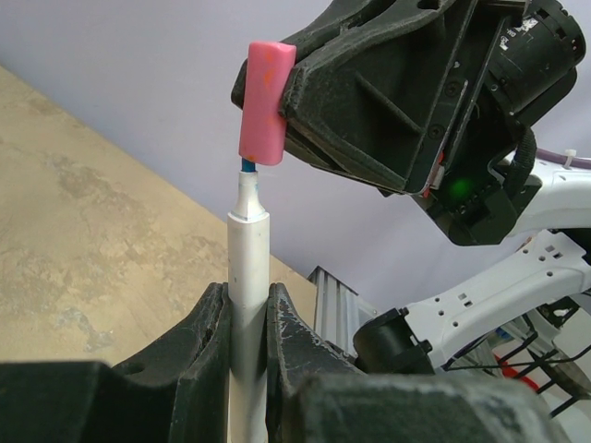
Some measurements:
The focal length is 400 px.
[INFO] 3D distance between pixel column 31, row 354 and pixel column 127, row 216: 25.2cm
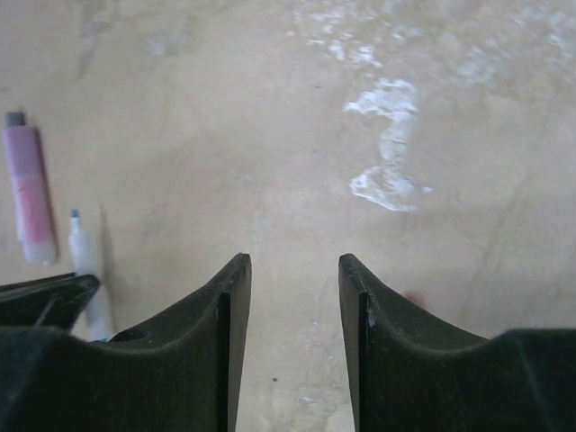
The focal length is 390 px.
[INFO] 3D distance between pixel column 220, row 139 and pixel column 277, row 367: 14.0cm
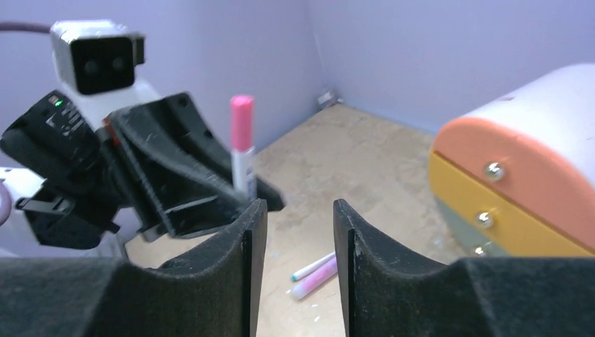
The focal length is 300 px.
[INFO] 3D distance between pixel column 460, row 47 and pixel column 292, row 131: 48.5cm
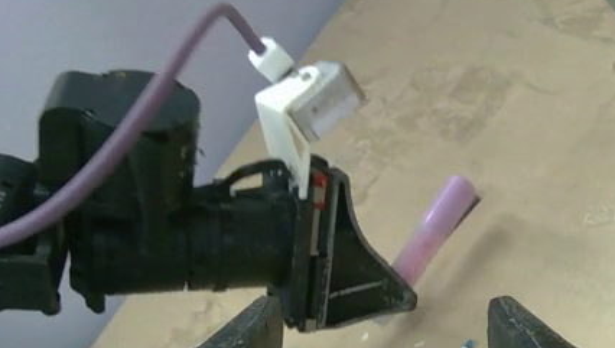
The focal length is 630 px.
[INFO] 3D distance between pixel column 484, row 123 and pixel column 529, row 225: 12.6cm
